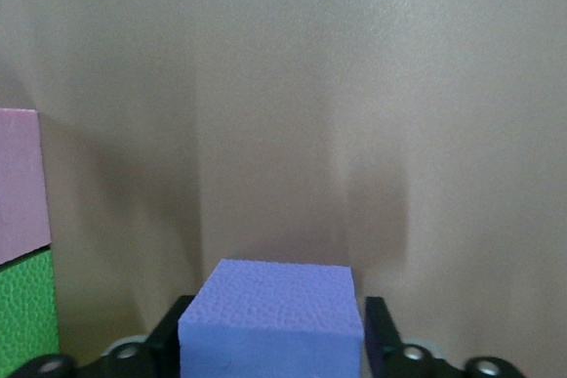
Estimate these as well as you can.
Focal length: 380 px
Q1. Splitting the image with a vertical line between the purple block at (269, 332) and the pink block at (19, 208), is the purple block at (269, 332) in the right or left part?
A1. Right

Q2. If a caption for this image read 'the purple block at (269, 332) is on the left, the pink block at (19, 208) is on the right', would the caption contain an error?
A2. Yes

